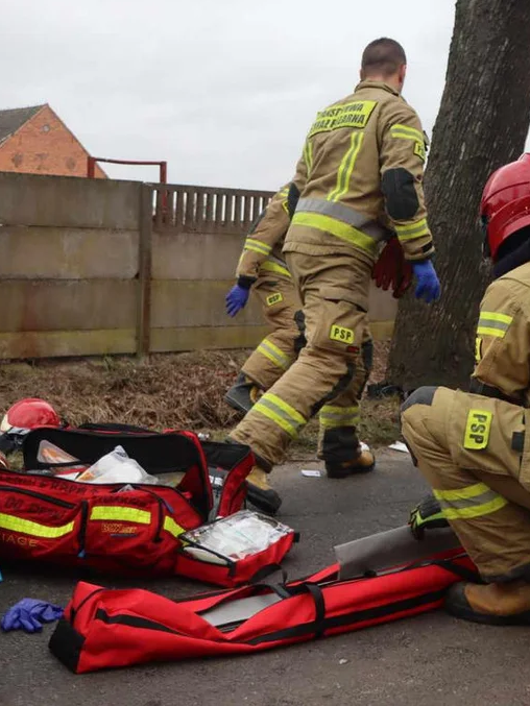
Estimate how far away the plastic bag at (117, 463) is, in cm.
348.0
